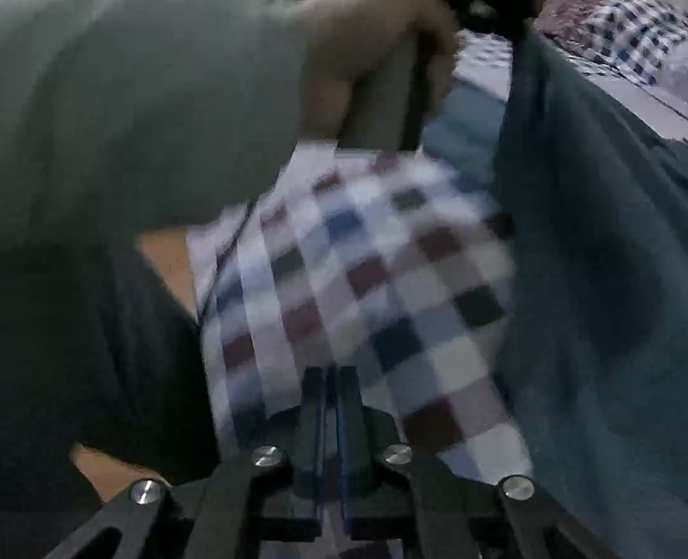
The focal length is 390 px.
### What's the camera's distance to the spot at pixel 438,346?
183 mm

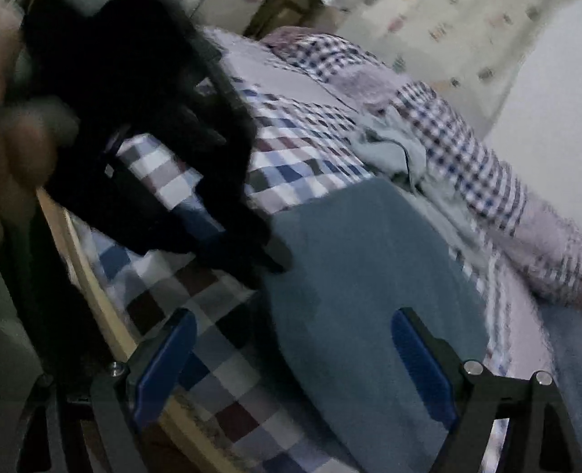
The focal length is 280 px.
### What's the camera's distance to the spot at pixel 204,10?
959 mm

